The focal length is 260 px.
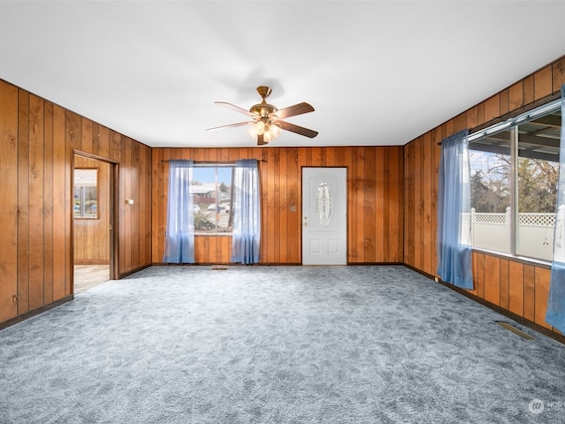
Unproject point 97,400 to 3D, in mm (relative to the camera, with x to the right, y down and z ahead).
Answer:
(-1171, 1198, 1645)

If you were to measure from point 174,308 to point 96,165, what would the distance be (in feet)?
14.8

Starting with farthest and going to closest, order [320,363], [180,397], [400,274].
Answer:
[400,274] > [320,363] > [180,397]

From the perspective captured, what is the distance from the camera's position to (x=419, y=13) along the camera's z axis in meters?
1.78

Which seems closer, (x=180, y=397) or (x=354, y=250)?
(x=180, y=397)

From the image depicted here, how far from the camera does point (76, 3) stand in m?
1.73

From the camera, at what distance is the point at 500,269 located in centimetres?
303

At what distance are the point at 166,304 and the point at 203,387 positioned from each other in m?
1.88

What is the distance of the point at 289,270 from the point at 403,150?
360 centimetres

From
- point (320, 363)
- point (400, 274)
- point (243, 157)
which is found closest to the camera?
point (320, 363)

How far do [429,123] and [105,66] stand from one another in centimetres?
442

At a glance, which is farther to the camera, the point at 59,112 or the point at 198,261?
the point at 198,261

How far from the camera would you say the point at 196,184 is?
5790 millimetres

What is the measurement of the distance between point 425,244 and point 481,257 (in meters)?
1.38

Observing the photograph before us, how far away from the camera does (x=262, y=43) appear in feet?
6.85

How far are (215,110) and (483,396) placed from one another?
12.8ft

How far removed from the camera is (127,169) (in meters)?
4.93

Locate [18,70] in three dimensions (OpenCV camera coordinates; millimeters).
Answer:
(-2577, -1385, 2542)

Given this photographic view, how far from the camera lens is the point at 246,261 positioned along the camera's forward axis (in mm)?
5547

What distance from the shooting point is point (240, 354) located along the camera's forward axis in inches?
85.5

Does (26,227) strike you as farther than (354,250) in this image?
No

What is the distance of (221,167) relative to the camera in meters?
5.77

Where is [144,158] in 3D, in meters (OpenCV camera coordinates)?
(-2.91, -1.13, 5.46)
